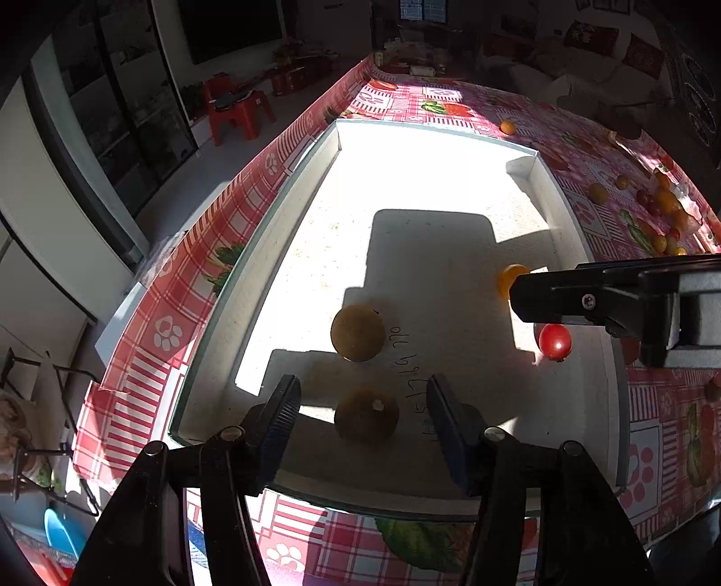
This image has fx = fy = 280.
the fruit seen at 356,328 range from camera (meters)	0.12
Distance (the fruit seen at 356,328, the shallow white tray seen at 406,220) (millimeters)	103
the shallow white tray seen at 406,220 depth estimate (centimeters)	19
